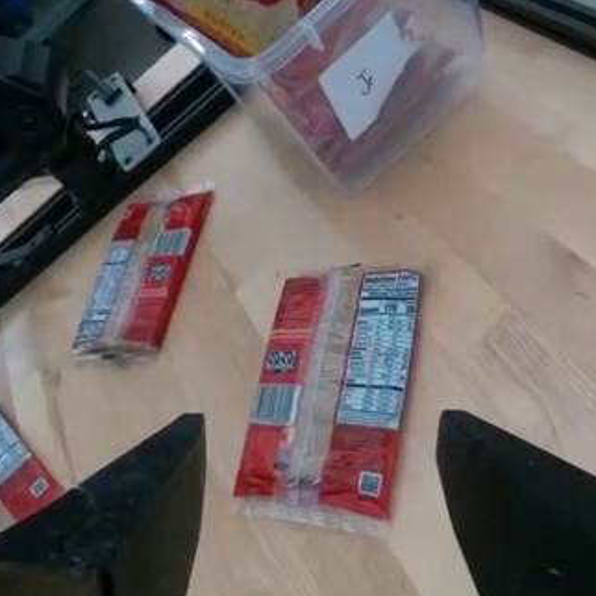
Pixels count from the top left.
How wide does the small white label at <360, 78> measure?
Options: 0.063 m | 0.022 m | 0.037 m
0.063 m
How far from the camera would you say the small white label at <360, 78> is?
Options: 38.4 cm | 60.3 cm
38.4 cm
